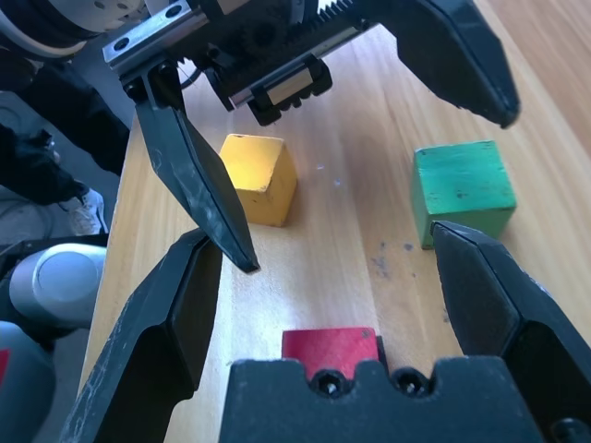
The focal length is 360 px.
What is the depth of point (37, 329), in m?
0.41
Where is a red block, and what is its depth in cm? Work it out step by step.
Location: (339, 348)
Edges: (282, 353), (377, 353)
Span in pixels = 377 − 282 = 95 px
Actual span ≈ 4.0 cm
Distance = focal length × actual span / span in pixels = 360 × 4.0 / 95 = 15.2 cm
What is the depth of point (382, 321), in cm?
19.5
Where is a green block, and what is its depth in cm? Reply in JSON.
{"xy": [460, 180], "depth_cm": 18.1}
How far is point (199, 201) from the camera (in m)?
0.11
